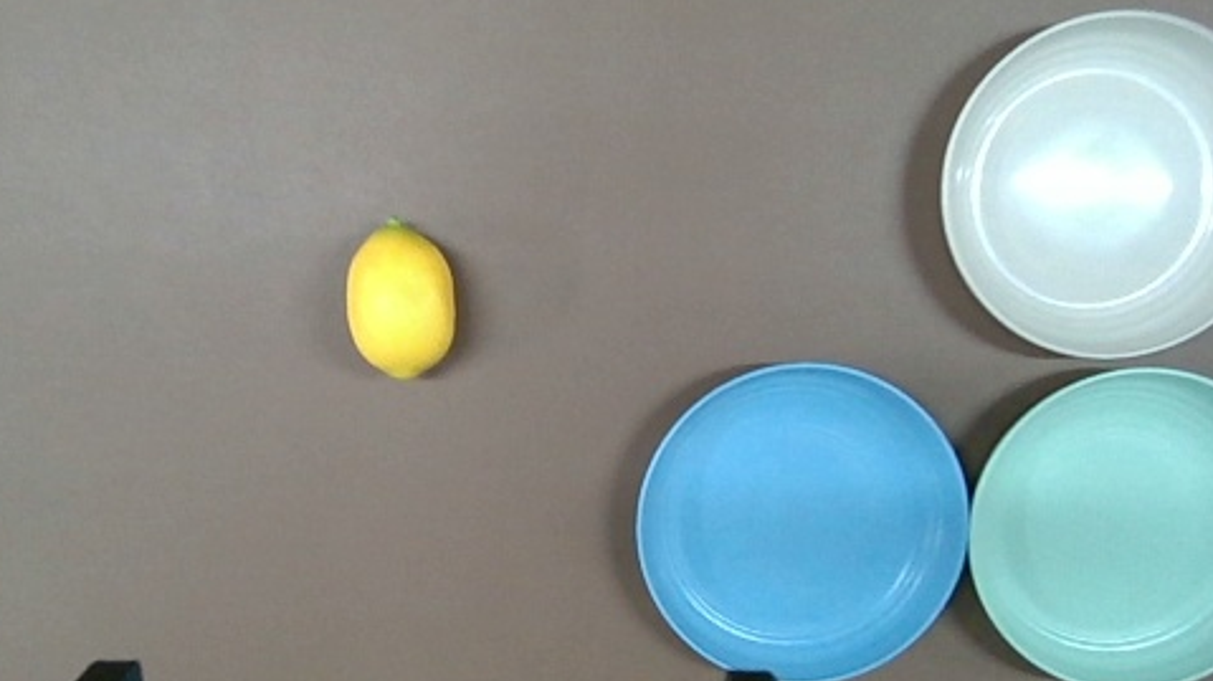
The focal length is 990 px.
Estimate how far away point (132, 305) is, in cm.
61.5
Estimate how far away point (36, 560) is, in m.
0.633
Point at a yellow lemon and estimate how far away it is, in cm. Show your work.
Pixel: (403, 299)
Edges: (401, 221), (401, 378)
Size in the image = 378 - 221 = 157 px
True size ≈ 9.0 cm
Distance = focal length · true size / size in the image = 990 · 9.0 / 157 = 56.8 cm
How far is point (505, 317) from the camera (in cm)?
60.6
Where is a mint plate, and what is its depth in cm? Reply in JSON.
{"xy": [1135, 527], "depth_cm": 59.6}
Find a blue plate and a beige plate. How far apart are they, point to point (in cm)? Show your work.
Blue plate: pixel (806, 522), depth ≈ 60.5 cm
Beige plate: pixel (1115, 183), depth ≈ 57.5 cm
Offset in the image plane ≈ 26.9 cm
Depth offset = 60.5 - 57.5 = 3.0 cm
Total distance = √(offset in the image plane² + depth offset²) = √(26.9² + 3.0²) = 27.1 cm
